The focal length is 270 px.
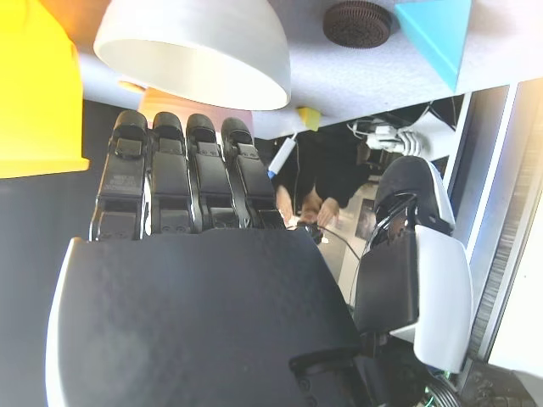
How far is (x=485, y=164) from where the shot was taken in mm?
422

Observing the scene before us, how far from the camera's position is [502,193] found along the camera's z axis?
1.298 feet

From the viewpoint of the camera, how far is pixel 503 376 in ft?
1.21

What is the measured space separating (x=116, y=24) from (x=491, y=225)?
509 mm

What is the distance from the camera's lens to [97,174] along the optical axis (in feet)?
2.13

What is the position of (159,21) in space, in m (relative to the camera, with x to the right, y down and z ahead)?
(-0.050, -0.087, 0.115)

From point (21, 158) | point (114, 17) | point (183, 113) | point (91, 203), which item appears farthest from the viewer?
point (91, 203)

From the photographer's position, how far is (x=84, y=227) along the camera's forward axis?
641 millimetres

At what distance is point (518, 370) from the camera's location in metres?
0.37

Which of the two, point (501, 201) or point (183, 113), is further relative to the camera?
point (501, 201)

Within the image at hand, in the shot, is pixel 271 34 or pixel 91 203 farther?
pixel 91 203

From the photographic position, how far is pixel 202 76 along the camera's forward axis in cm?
22.3

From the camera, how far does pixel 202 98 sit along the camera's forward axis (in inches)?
9.26

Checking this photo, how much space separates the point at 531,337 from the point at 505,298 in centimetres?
6.8

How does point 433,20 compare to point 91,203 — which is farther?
point 91,203

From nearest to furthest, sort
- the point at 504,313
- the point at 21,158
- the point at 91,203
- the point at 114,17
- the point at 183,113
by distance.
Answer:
1. the point at 114,17
2. the point at 21,158
3. the point at 183,113
4. the point at 504,313
5. the point at 91,203

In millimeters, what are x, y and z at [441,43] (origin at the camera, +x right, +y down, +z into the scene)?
(91, -95, 140)

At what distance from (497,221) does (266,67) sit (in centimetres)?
43.9

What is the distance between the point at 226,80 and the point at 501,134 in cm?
43.9

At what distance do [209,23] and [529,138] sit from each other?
478mm

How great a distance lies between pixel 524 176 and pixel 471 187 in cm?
7.4

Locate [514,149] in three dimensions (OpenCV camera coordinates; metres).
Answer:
(0.364, -0.104, 0.387)

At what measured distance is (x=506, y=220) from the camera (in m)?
0.39
